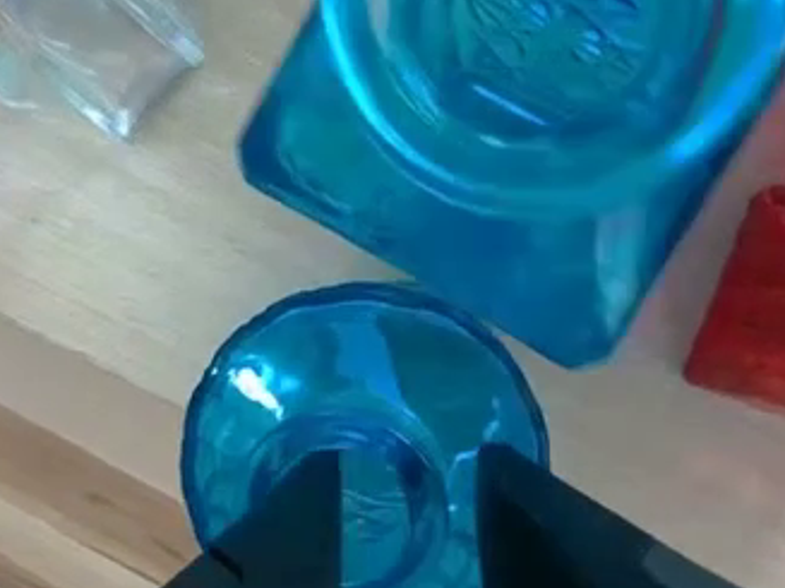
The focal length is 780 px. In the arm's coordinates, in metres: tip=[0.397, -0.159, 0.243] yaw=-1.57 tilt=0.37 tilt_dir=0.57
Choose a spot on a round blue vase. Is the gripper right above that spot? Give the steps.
Round blue vase: at (368, 416)
Where the gripper would land: (410, 480)
Offset right in the picture ≈ -0.006 m
Offset up in the picture ≈ 0.009 m
Picture right, in the arm's axes = (cos(yaw), sin(yaw)) = (cos(-1.57), sin(-1.57)) = (0.001, -1.000)
Picture up, in the arm's axes = (-sin(yaw), cos(yaw)) = (1.000, 0.001)
Move = offset right * picture right + offset up * picture up = -0.006 * (0.001, -1.000) + 0.009 * (1.000, 0.001) = (0.009, 0.006) m
Goal = tip + move = (0.397, -0.159) + (0.009, 0.006) = (0.406, -0.153) m
Distance to move = sqrt(0.009^2 + 0.006^2) = 0.011 m
Lined up (within 0.02 m)? 0.011 < 0.02, so yes
